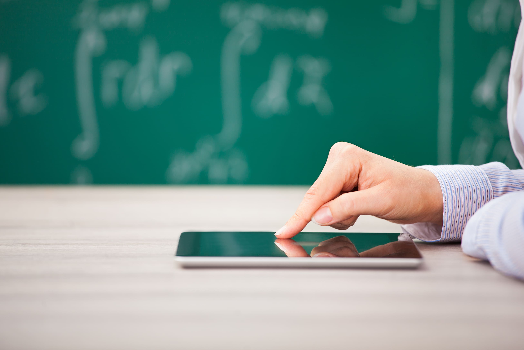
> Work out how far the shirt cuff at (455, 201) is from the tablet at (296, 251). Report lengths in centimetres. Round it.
17 centimeters.
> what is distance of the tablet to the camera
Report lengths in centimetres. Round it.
40 centimeters.
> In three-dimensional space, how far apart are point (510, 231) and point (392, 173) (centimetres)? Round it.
12 centimeters.
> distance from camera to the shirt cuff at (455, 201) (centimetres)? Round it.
47 centimeters.
